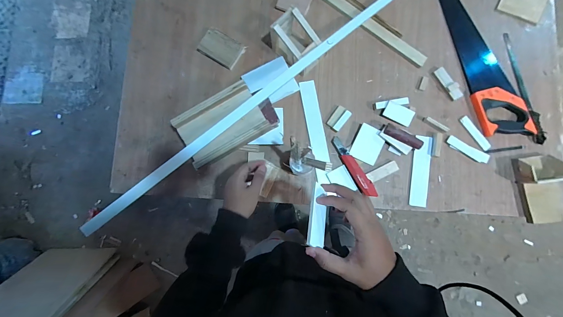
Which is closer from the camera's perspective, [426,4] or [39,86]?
[426,4]

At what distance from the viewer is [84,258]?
133.1 cm

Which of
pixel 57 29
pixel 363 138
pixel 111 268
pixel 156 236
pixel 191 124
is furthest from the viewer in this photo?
pixel 57 29

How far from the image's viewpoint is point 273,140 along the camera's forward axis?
64.5 cm

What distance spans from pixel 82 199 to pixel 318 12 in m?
1.688

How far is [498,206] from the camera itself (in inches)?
25.22

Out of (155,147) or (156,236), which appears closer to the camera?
(155,147)

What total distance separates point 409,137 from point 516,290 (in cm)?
133.5

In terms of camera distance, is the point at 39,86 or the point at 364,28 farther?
the point at 39,86

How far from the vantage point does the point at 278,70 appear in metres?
0.699

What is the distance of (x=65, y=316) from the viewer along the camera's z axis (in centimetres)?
105.4

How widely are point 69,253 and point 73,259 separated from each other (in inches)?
3.36

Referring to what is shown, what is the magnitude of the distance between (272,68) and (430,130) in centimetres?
46.3

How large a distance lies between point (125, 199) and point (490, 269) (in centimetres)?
171.7

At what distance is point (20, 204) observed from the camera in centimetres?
152.4

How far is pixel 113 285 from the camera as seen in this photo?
1.248m

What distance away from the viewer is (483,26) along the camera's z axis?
713 millimetres

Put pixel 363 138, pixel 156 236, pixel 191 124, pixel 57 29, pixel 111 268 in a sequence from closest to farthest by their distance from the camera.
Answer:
pixel 191 124, pixel 363 138, pixel 111 268, pixel 156 236, pixel 57 29

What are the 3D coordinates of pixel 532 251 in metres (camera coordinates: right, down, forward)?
(1.330, 0.491, 1.319)

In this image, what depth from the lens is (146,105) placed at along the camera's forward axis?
28.25 inches

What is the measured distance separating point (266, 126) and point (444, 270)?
136.1cm

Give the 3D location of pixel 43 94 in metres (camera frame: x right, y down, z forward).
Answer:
(-1.491, -0.398, 1.558)

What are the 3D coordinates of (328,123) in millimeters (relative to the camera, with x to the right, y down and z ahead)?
(129, -94, 681)
